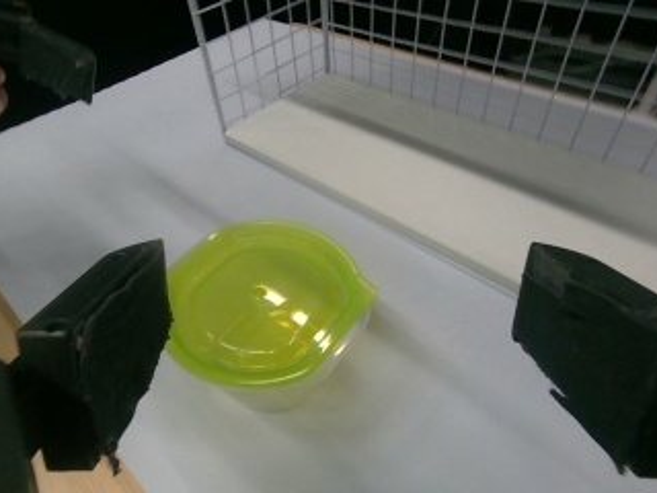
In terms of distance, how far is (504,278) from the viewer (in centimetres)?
29.1

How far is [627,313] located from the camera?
6.9 centimetres

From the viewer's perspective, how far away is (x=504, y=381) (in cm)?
25.5

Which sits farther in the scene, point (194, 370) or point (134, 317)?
point (194, 370)

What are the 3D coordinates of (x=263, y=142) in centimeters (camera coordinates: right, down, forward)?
(-6.1, -9.6, 41.2)

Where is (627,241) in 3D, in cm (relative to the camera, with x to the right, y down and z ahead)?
(19.4, -0.3, 30.3)

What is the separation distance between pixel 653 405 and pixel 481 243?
0.252 m

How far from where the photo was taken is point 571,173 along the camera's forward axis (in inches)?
13.94

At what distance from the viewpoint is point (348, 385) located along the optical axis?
0.256 m

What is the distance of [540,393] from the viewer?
249mm

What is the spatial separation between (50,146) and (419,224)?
392 mm

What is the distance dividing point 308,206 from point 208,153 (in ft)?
0.432

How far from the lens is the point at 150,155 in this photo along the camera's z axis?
43.1 cm

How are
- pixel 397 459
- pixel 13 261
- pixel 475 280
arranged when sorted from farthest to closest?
pixel 13 261 > pixel 475 280 > pixel 397 459

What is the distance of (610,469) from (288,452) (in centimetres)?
15.6

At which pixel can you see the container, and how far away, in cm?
[267,298], 23.6 cm

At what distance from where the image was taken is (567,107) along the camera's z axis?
0.438m

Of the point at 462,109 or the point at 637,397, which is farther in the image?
the point at 462,109
